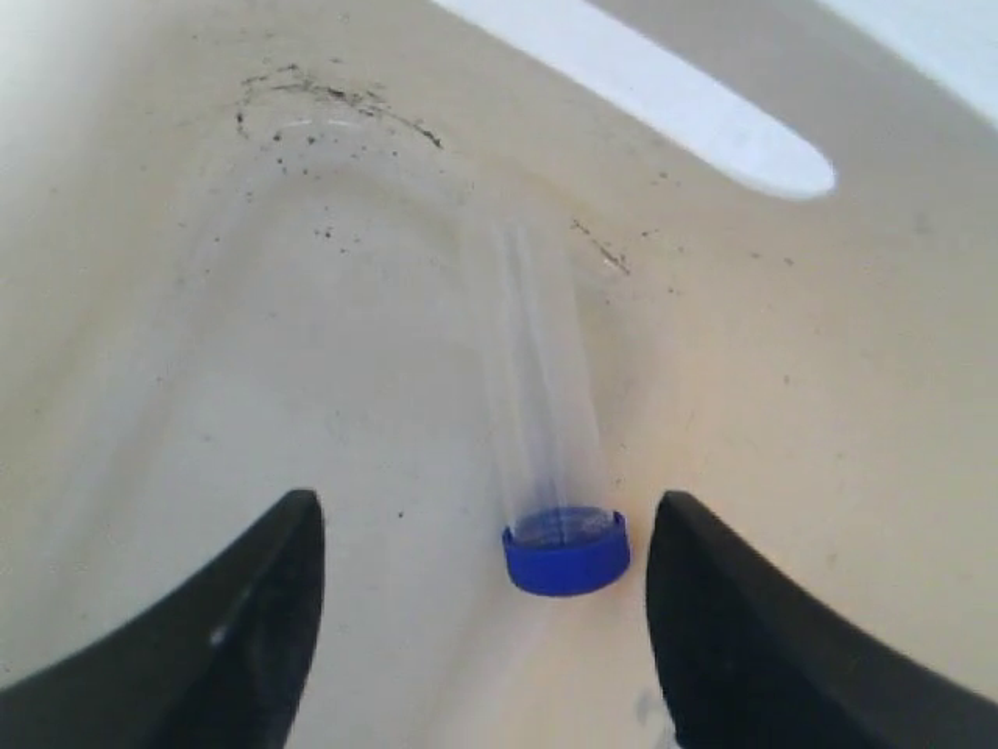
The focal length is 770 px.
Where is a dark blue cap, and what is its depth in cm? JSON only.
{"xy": [568, 551], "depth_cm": 20.2}
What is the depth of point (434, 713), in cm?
22.4
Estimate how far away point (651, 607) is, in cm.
11.8
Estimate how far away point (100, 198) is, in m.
0.204
